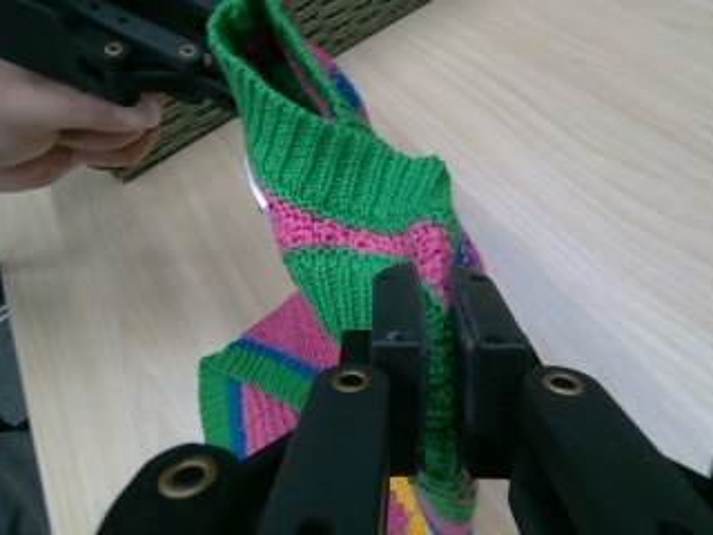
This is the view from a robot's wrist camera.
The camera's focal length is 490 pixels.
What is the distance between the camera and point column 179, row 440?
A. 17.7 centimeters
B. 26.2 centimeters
B. 26.2 centimeters
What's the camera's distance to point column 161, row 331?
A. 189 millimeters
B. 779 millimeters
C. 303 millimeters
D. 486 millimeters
C. 303 millimeters
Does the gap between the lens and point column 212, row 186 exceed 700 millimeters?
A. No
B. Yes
A. No
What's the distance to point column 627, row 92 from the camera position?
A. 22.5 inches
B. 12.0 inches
B. 12.0 inches
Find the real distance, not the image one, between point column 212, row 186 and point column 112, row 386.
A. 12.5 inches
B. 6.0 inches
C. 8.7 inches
B. 6.0 inches
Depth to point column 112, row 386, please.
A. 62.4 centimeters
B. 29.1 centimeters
B. 29.1 centimeters
